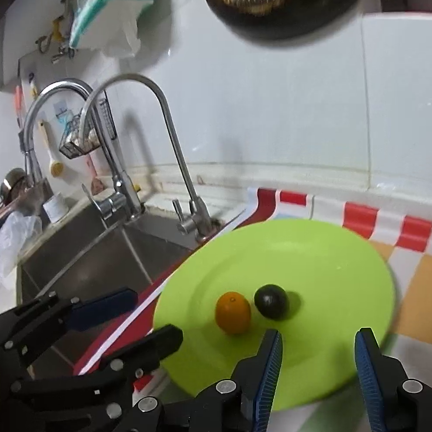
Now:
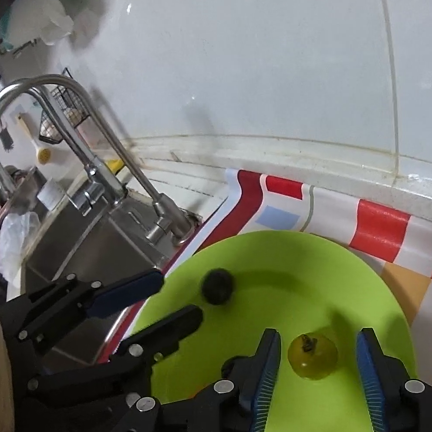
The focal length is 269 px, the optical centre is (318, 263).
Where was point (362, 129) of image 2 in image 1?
[348, 156]
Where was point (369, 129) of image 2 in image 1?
[353, 156]
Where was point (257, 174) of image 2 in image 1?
[272, 190]
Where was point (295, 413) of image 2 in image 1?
[308, 318]
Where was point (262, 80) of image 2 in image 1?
[288, 123]
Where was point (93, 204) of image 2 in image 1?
[114, 212]
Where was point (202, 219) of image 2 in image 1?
[224, 223]
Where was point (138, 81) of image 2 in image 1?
[182, 113]
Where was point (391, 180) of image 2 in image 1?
[366, 188]
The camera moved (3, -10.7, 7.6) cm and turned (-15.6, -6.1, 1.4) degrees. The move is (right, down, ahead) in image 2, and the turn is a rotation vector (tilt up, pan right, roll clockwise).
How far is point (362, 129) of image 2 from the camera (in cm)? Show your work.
Match in image 1: (348, 156)
Lens distortion: too large to triangulate
Depth ≈ 17.1 cm
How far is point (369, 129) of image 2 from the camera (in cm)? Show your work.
Match in image 1: (353, 156)
Lens distortion: too large to triangulate
Depth ≈ 16.9 cm
